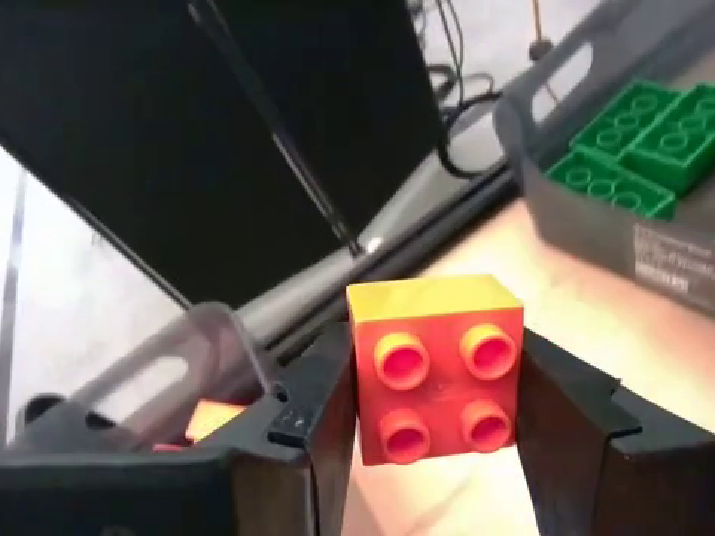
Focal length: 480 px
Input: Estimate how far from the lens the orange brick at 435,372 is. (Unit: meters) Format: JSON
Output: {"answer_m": 0.093}
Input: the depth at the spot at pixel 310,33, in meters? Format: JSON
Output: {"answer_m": 1.200}
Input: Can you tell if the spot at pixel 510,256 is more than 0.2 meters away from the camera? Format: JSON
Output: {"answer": true}
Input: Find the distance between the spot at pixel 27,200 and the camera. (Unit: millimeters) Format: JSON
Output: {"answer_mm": 3049}
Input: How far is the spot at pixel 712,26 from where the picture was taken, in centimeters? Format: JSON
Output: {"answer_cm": 29.0}
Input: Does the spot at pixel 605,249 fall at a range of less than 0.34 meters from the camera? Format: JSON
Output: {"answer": true}
